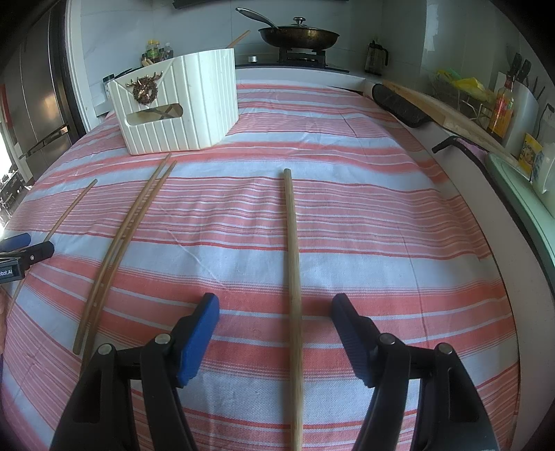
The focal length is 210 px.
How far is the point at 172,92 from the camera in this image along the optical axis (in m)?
0.177

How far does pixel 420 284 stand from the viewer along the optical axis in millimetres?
124

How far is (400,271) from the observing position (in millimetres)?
132

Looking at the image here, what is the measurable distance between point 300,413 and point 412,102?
1.456 feet

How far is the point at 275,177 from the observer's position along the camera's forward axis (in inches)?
7.76

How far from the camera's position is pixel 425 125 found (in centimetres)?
22.7

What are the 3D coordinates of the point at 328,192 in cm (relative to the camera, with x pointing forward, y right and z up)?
(18.4, 4.8, 4.3)

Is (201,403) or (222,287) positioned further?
(222,287)

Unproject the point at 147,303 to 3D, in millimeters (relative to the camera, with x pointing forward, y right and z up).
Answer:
(118, -83, -42)

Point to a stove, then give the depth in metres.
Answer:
(302, 58), 0.586 metres

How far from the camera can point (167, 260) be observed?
0.139 metres

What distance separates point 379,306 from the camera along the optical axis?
118mm

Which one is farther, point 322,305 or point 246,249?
point 246,249

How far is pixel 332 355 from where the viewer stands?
0.332 feet

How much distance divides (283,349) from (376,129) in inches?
12.61

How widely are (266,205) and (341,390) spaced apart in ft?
0.468

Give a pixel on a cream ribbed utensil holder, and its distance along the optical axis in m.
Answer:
[180, 111], 0.198 m

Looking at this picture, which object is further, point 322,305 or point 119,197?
point 119,197

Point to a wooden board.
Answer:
(451, 111)

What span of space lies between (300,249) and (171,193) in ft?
0.443
